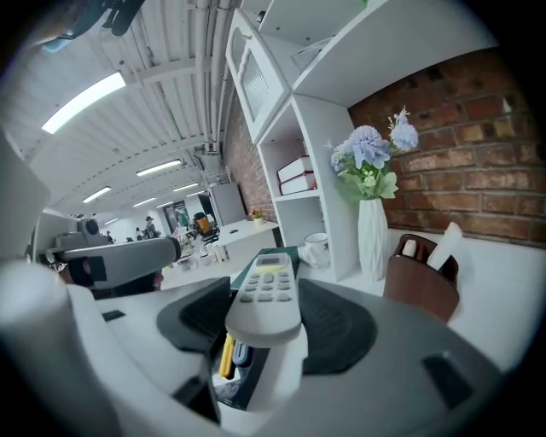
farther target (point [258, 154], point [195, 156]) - point [195, 156]
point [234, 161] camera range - 8ft
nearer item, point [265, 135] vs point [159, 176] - point [265, 135]
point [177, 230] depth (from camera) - 11ft
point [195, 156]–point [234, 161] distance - 5ft
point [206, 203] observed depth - 11ft
